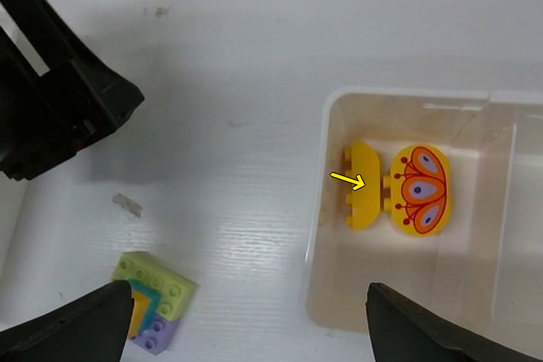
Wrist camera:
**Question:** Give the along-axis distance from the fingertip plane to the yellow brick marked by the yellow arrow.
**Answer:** 134mm

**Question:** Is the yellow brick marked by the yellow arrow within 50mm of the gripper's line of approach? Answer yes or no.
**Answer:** no

